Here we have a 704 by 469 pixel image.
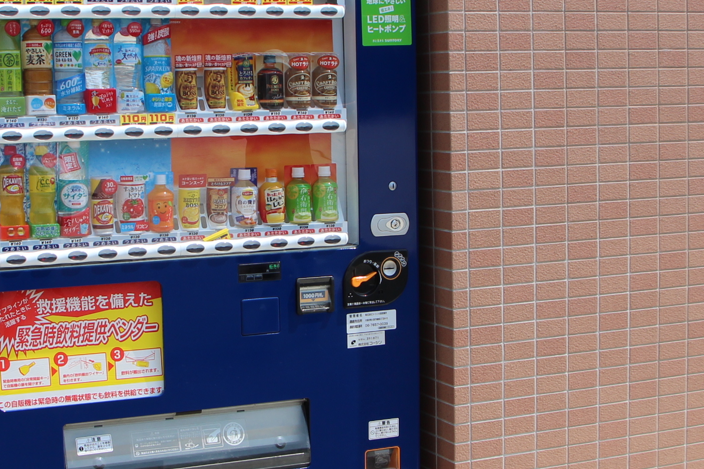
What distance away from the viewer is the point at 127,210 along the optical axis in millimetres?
3810

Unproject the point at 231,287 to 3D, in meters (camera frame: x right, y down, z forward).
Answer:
(-0.40, 0.18, 3.88)

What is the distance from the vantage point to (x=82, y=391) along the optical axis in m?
3.73

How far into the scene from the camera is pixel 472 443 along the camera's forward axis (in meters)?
4.16

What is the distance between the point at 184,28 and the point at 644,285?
1.97 metres

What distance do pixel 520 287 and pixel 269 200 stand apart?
0.96m

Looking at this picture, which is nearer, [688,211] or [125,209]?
[125,209]

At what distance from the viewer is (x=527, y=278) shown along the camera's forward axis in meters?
4.24

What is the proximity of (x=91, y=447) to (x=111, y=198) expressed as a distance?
0.82 meters

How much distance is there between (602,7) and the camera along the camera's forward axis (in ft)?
14.2

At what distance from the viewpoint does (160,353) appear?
3.82 metres

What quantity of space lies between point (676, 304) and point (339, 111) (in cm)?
155

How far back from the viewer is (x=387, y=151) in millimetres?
4040

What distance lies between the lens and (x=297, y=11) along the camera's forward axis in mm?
3880

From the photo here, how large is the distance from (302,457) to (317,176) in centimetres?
97

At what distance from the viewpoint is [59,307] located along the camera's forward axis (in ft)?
12.2

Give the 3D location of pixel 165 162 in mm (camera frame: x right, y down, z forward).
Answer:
(-631, -242, 3885)

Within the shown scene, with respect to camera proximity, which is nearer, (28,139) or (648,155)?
(28,139)

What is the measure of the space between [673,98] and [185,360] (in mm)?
2096

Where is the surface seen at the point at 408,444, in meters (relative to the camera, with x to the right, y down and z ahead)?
(0.20, 0.75, 4.19)
